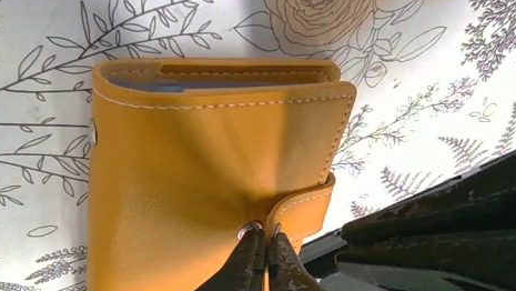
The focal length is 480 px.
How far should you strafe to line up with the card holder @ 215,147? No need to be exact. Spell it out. twelve millimetres left
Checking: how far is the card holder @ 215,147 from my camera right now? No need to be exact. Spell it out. one hundred twenty-three millimetres
